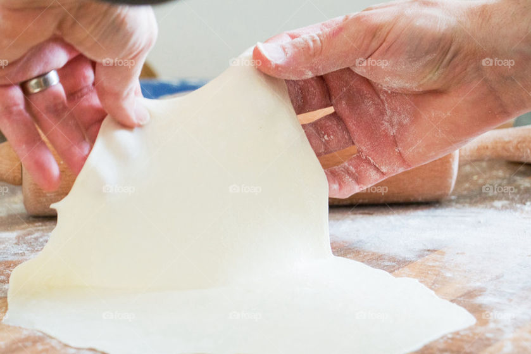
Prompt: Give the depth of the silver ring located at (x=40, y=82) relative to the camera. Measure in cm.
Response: Roughly 46.8 centimeters from the viewpoint.

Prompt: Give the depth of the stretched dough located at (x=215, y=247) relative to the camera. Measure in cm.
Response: Roughly 43.4 centimeters from the viewpoint.

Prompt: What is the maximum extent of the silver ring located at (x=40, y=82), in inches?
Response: Around 0.9 inches long.

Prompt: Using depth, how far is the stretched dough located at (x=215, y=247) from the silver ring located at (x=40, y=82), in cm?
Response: About 13.8 centimeters.

